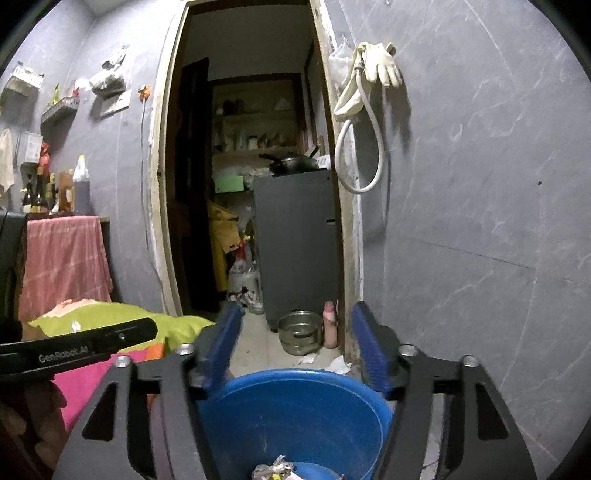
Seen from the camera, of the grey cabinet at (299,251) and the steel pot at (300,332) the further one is the grey cabinet.
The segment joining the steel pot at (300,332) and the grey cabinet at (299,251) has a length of 40.5 centimetres.
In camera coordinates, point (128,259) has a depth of 70.4 centimetres.
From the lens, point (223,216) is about 165.4 centimetres away.
